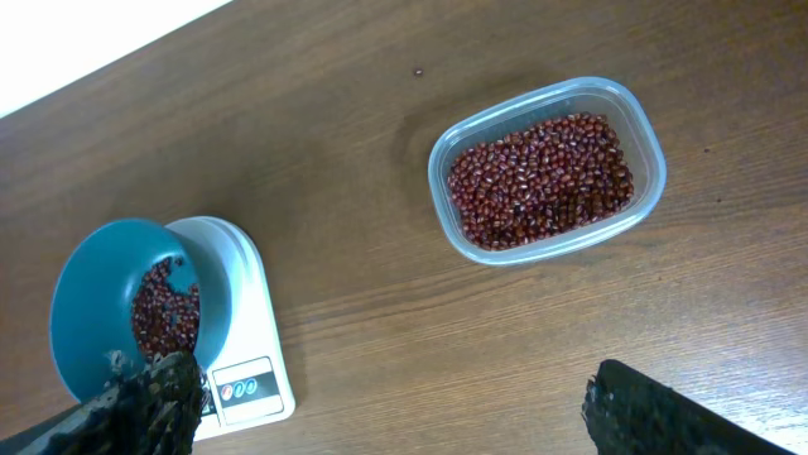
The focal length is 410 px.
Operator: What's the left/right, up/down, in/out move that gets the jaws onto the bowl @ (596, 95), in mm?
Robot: right: 144, up: 34, forward: 246
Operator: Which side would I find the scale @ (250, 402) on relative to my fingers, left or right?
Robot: left
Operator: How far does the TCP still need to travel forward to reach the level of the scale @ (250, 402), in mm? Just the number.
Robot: 216
